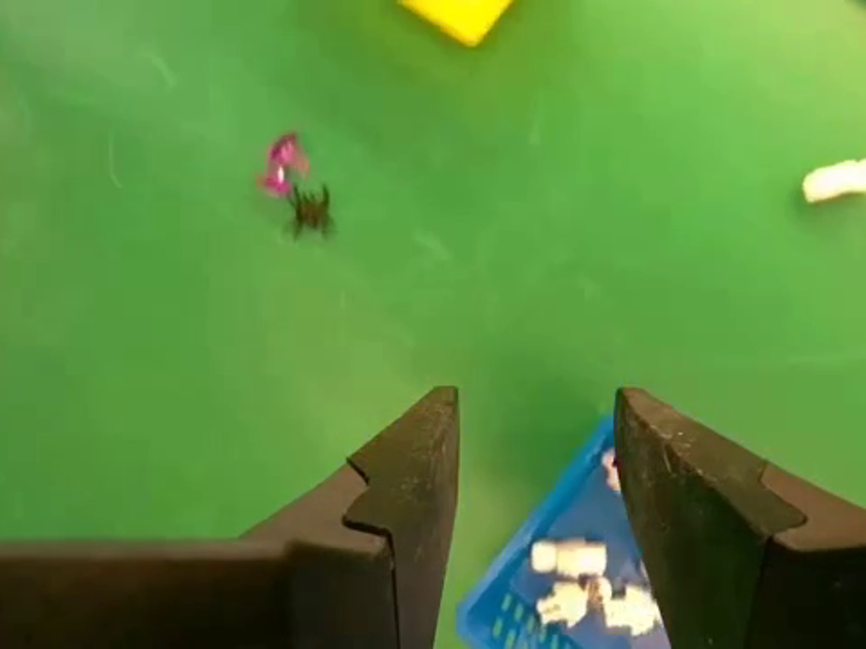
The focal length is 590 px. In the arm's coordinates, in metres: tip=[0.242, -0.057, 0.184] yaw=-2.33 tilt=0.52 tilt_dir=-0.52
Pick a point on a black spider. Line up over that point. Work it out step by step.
Black spider: at (311, 206)
Where the gripper would land: (568, 414)
Offset right in the image ≈ -0.138 m
Offset up in the image ≈ 0.113 m
Image right, in the arm's axes = (cos(yaw), sin(yaw)) = (cos(-2.33), sin(-2.33)) = (-0.688, -0.725)
Image up, in the arm's axes = (-sin(yaw), cos(yaw)) = (0.725, -0.688)
Move = offset right · image right + offset up · image up = -0.138 · (-0.688, -0.725) + 0.113 · (0.725, -0.688) = (0.177, 0.022) m
New position = tip + move = (0.242, -0.057) + (0.177, 0.022) = (0.419, -0.035) m
Length of the move = √(0.177² + 0.022²) = 0.178 m
Lined up before the move (within 0.02 m)? 0.178 ≥ 0.02, so no
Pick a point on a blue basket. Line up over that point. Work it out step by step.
Blue basket: at (580, 512)
Where the gripper would land: (568, 414)
Offset right in the image ≈ 0.005 m
Offset up in the image ≈ -0.048 m
Image right, in the arm's axes = (cos(yaw), sin(yaw)) = (cos(-2.33), sin(-2.33)) = (-0.688, -0.725)
Image up, in the arm's axes = (-sin(yaw), cos(yaw)) = (0.725, -0.688)
Move = offset right · image right + offset up · image up = 0.005 · (-0.688, -0.725) + (-0.048) · (0.725, -0.688) = (-0.038, 0.029) m
New position = tip + move = (0.242, -0.057) + (-0.038, 0.029) = (0.204, -0.028) m
Length of the move = √((-0.038)² + 0.029²) = 0.048 m
Lined up before the move (within 0.02 m)? 0.048 ≥ 0.02, so no
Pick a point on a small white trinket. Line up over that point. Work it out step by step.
Small white trinket: at (845, 179)
Where the gripper would land: (568, 414)
Offset right in the image ≈ 0.140 m
Offset up in the image ≈ 0.115 m
Image right, in the arm's axes = (cos(yaw), sin(yaw)) = (cos(-2.33), sin(-2.33)) = (-0.688, -0.725)
Image up, in the arm's axes = (-sin(yaw), cos(yaw)) = (0.725, -0.688)
Move = offset right · image right + offset up · image up = 0.140 · (-0.688, -0.725) + 0.115 · (0.725, -0.688) = (-0.013, -0.181) m
New position = tip + move = (0.242, -0.057) + (-0.013, -0.181) = (0.229, -0.238) m
Length of the move = √((-0.013)² + (-0.181)²) = 0.181 m
Lined up before the move (within 0.02 m)? 0.181 ≥ 0.02, so no
